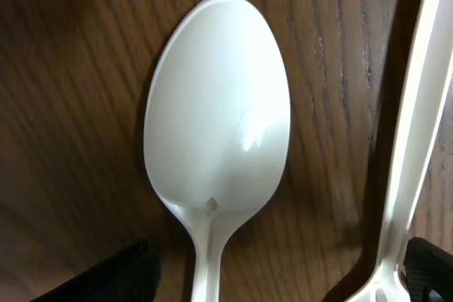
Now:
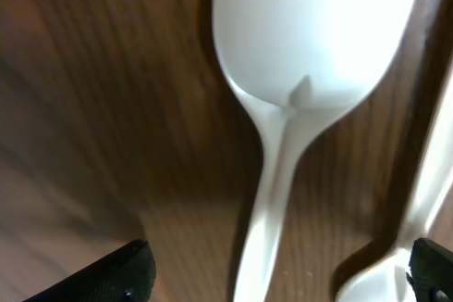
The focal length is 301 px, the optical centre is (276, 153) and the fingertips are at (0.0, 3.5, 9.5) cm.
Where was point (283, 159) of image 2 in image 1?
[212, 249]
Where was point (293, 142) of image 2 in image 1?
[218, 236]
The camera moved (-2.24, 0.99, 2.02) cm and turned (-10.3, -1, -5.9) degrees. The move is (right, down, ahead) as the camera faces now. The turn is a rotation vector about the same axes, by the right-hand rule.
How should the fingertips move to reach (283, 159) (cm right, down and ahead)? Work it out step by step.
In image 1: (212, 249)
Lens distortion: small
Corrected for the turn = (212, 249) rotated by (10.3, 1, 5.9) degrees = (213, 185)
Parallax in x = 213 − 283 = -70 px
Pixels from centre = 213 − 276 = -63 px
Depth = (focal length × move right − pixels from centre × move ahead) ÷ parallax = (301 × (-2.24) − (-63) × 2.02) ÷ (-70) = (-674.24 − (-127.26)) ÷ (-70) = -546.98 ÷ (-70) = 7.8 cm
Right of the camera = (x − centre x) × depth ÷ focal length = (283 − 276) × 7.8 ÷ 301 = 0.2 cm
Down from the camera = (y − centre y) × depth ÷ focal length = (159 − 153) × 7.8 ÷ 301 = 0.2 cm
Offset = (right, down, depth) − fingertips = (0.2, 0.2, 7.8) − (0.0, 3.5, 9.5) = (0.2, -3.3, -1.7) cm
Between the fingers? no
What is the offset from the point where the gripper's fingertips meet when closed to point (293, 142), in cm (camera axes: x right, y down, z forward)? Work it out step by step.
In image 1: (218, 236)
Lens distortion: small
Corrected for the turn = (218, 236) rotated by (10.3, 1, 5.9) degrees = (220, 174)
Parallax in x = 220 − 293 = -73 px
Pixels from centre = 220 − 276 = -56 px
Depth = (focal length × move right − pixels from centre × move ahead) ÷ parallax = (301 × (-2.24) − (-56) × 2.02) ÷ (-73) = (-674.24 − (-113.12)) ÷ (-73) = -561.12 ÷ (-73) = 7.7 cm
Right of the camera = (x − centre x) × depth ÷ focal length = (293 − 276) × 7.7 ÷ 301 = 0.4 cm
Down from the camera = (y − centre y) × depth ÷ focal length = (142 − 153) × 7.7 ÷ 301 = -0.3 cm
Offset = (right, down, depth) − fingertips = (0.4, -0.3, 7.7) − (0.0, 3.5, 9.5) = (0.4, -3.8, -1.8) cm
Between the fingers? no
